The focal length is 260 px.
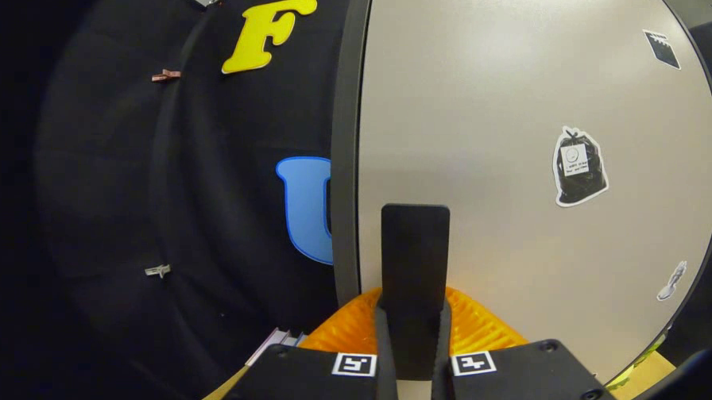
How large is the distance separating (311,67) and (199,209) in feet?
1.66

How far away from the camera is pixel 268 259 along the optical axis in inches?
23.78

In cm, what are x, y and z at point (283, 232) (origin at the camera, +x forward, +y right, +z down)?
(59.6, -17.3, 9.0)

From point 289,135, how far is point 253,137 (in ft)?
0.33

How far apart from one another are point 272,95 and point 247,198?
287 mm

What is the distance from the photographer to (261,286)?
61.3 cm

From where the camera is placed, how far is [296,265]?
0.59 m

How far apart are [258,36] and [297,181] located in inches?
18.12

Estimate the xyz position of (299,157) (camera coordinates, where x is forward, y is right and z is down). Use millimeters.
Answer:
(566, -127, -105)

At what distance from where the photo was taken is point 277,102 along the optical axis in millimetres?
560

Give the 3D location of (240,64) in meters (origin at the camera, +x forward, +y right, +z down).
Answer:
(0.558, -0.334, -0.390)

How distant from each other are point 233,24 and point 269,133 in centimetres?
43.5

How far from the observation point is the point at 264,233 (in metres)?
0.60

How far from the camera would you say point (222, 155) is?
61.1 cm

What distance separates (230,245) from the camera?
62.0 cm

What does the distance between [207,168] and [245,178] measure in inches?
4.97

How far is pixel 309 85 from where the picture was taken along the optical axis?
53.5 cm

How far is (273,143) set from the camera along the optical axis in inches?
22.72
